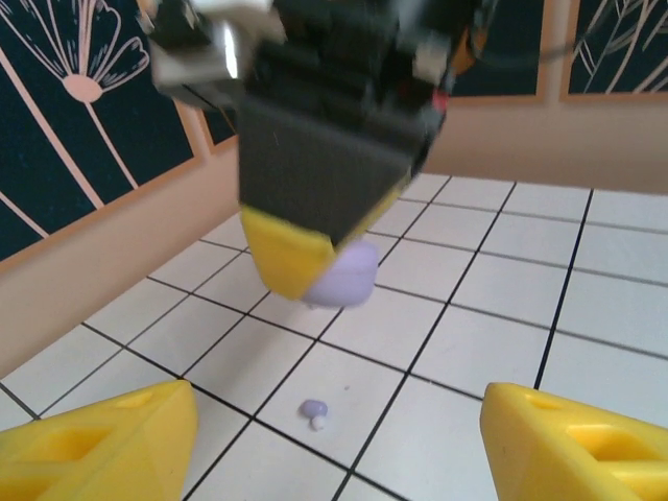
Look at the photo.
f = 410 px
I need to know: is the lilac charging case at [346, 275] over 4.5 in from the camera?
Yes.
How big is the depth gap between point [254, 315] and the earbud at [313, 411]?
5 in.
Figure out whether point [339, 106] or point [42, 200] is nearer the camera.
Point [339, 106].
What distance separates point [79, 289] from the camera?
20 in.
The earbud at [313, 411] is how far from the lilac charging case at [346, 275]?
7 in.
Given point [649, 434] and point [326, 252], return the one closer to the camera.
Point [649, 434].
